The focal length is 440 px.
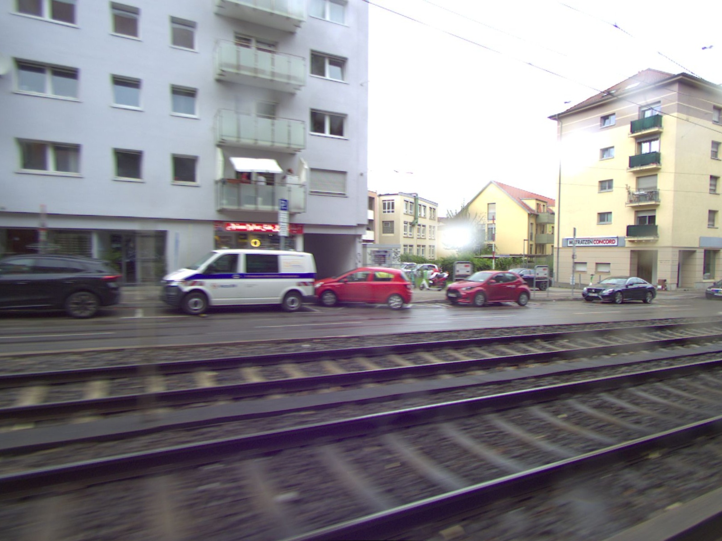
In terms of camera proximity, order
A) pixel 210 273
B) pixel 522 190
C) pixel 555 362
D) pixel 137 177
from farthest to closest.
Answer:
pixel 522 190 → pixel 137 177 → pixel 210 273 → pixel 555 362

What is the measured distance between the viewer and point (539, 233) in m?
59.4

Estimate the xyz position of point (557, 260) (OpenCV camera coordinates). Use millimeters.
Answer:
(19386, -971, 43275)

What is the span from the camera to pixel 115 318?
1219 cm

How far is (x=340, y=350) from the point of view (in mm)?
7703

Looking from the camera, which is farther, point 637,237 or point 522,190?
point 522,190

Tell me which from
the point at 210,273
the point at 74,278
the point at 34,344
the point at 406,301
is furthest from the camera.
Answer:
the point at 406,301

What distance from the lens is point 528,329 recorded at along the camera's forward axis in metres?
10.9

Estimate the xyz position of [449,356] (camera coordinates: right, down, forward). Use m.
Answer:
(1.66, 1.55, 8.28)

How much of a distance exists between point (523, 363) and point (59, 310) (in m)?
12.6

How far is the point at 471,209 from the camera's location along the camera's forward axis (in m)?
62.8

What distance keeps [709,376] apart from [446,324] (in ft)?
19.1

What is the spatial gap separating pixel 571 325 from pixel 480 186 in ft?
172

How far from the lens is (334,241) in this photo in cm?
2555

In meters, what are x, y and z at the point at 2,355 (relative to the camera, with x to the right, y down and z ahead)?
(-5.13, 1.16, 6.52)

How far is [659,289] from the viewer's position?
31.9m

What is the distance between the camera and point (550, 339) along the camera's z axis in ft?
33.1

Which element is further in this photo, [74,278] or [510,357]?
[74,278]

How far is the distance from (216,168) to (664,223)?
111 ft

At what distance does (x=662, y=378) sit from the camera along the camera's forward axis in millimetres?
6596

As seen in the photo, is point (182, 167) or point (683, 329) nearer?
point (683, 329)

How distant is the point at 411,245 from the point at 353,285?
52.6 metres

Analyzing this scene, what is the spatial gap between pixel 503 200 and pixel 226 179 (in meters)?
48.7
